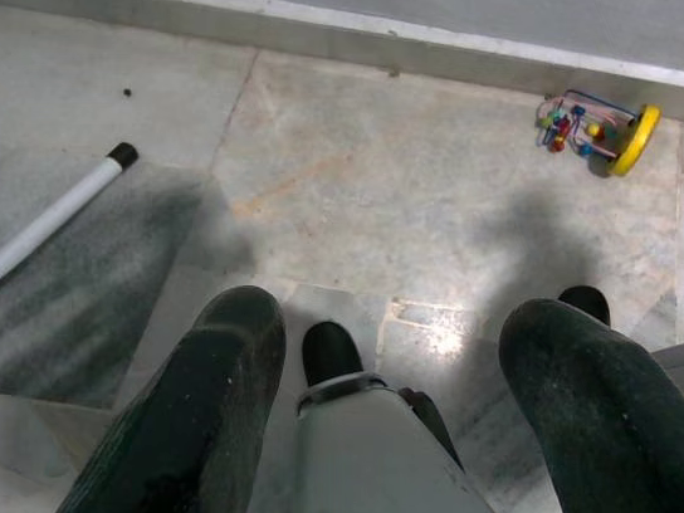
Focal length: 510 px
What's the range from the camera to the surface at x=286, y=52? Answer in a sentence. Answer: The depth is 67.3 centimetres.
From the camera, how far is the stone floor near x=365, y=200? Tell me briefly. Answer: Roughly 65.8 centimetres.
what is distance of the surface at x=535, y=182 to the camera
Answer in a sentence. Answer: It's 65.3 centimetres away.
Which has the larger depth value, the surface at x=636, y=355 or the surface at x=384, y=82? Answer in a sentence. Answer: It would be the surface at x=384, y=82.
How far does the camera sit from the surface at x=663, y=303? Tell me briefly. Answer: 63.9 centimetres or so.
